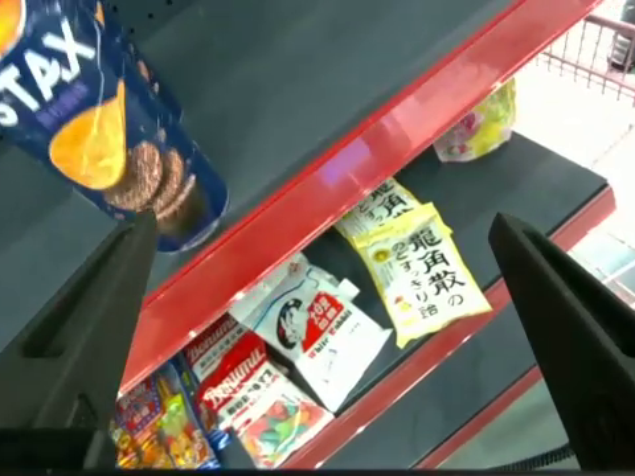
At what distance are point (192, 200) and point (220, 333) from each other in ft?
1.629

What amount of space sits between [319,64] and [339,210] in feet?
0.360

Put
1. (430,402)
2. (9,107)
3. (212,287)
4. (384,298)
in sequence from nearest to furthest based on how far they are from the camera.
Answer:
(9,107) → (212,287) → (384,298) → (430,402)

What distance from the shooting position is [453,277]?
0.610 meters

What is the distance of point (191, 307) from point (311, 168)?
11.4 cm

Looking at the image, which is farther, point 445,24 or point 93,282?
point 445,24

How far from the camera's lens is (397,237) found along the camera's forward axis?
2.208 feet

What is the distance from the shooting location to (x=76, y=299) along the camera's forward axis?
8.8cm

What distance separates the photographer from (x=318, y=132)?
10.57 inches

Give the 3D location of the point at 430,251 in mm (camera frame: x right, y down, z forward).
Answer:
(164, 21, 641)

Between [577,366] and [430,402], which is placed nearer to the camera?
[577,366]

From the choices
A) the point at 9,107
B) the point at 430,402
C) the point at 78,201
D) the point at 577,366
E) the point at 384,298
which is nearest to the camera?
the point at 577,366

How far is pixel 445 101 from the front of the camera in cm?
28.4

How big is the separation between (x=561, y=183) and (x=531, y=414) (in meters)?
0.569

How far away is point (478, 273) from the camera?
625 mm

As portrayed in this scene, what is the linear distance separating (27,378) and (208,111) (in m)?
0.291

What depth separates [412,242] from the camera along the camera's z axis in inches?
25.97

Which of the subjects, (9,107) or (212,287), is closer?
(9,107)

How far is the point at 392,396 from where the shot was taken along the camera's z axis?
0.610m

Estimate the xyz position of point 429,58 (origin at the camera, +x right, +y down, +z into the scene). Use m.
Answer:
(0.069, -0.110, 0.273)

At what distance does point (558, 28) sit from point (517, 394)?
2.686 ft

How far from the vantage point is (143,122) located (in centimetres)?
20.2

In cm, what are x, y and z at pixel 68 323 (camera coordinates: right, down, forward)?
(-5.0, 1.7, 8.3)
